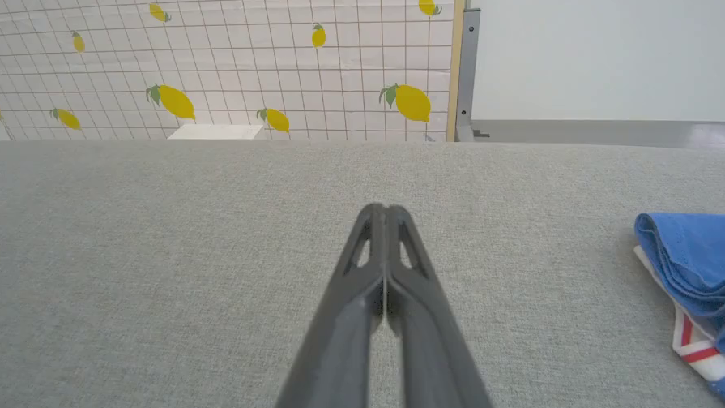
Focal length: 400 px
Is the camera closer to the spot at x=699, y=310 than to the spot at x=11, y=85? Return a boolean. true
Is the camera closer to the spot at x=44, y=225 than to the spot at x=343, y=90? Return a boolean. true
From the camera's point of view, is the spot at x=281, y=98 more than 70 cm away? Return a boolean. true
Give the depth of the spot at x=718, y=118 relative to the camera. about 101.1 cm
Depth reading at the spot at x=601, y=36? about 92.3 cm
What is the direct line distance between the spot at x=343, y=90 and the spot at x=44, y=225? about 68.0 cm
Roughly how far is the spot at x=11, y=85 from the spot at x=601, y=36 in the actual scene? about 150.0 cm
